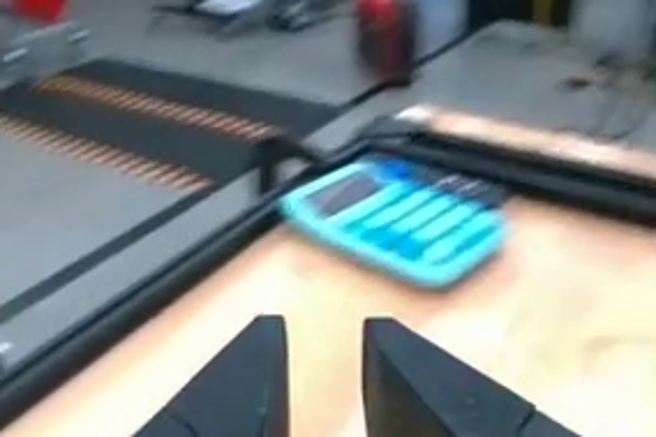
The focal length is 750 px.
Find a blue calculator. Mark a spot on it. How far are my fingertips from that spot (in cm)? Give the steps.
Where the fingertips would meet: pixel (338, 349), depth ≈ 11.0 cm
Blue calculator: pixel (391, 216), depth ≈ 59.0 cm
Forward = object depth - fingertip depth = 59.0 - 11.0 = 48.0 cm
Right of the fingertips ≈ 8.6 cm
Down from the fingertips ≈ -2.1 cm
Distance = sqrt(forward^2 + right^2 + down^2) = sqrt(48.0^2 + 8.6^2 + (-2.1)^2) = 48.8 cm
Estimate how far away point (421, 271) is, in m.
0.534
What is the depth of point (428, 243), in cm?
55.4
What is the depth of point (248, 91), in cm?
354.6
